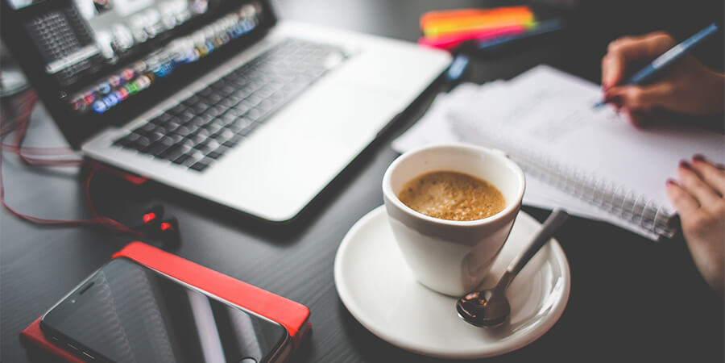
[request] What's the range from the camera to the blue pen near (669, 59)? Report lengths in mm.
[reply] Roughly 429 mm from the viewpoint.
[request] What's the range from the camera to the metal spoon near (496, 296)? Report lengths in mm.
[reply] Roughly 299 mm from the viewpoint.
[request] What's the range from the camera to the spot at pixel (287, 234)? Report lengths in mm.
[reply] Roughly 374 mm from the viewpoint.
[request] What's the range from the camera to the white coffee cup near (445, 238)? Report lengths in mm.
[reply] Roughly 275 mm from the viewpoint.
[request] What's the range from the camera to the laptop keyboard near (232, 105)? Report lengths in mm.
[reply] Roughly 484 mm from the viewpoint.
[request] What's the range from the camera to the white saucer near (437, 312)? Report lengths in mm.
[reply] Roughly 301 mm from the viewpoint.
